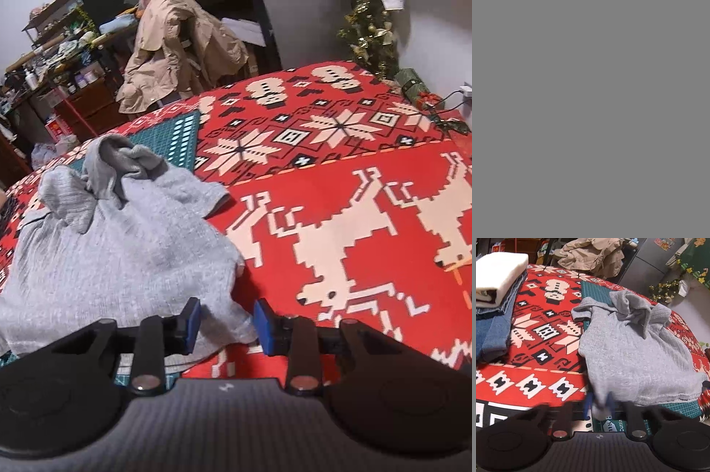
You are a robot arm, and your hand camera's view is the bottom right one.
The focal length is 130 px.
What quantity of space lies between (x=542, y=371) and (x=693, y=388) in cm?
31.6

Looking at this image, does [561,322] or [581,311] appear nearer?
[561,322]

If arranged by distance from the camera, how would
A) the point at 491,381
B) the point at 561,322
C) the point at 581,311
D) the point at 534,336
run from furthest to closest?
the point at 581,311 → the point at 561,322 → the point at 534,336 → the point at 491,381

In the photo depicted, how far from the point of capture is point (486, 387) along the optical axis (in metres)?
0.126

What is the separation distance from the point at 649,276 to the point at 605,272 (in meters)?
0.753

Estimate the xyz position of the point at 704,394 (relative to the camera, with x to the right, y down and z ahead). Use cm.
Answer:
(34.3, 11.5, 29.3)

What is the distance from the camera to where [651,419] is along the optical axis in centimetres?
7.6

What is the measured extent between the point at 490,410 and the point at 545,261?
5.506 feet

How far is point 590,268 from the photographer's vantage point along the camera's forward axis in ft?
2.824

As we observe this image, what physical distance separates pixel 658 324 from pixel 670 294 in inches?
54.15

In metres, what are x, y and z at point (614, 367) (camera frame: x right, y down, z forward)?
(0.032, 0.019, 0.200)

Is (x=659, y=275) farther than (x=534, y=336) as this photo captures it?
Yes

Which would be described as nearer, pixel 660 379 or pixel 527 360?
pixel 527 360

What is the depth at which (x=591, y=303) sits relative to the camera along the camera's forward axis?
0.266 metres

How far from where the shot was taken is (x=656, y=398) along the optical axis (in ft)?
0.644

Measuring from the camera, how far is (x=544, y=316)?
237mm

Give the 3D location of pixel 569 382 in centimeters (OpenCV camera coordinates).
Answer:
(-3.2, 3.7, 17.9)

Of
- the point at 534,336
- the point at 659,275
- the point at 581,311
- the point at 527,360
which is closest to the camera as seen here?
the point at 527,360

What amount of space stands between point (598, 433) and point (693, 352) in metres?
0.540

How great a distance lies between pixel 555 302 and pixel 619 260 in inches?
42.02

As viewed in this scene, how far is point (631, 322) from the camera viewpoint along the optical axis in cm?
31.4

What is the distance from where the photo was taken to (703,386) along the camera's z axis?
0.260 metres

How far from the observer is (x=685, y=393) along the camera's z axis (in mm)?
227
